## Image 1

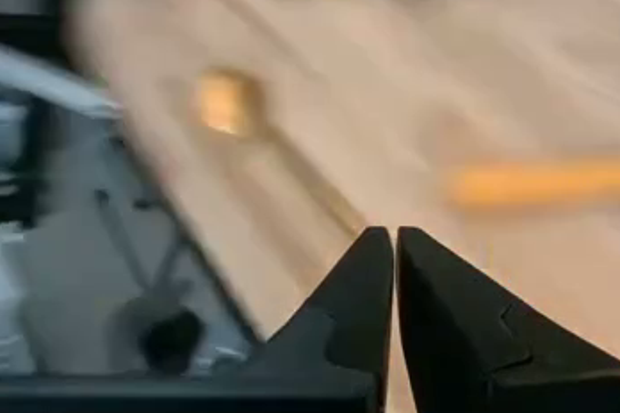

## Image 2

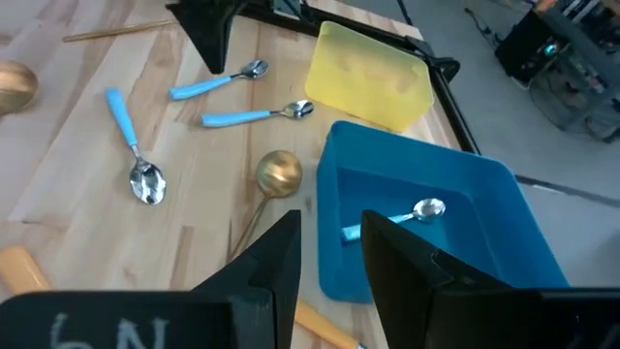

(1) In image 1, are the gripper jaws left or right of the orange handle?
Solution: left
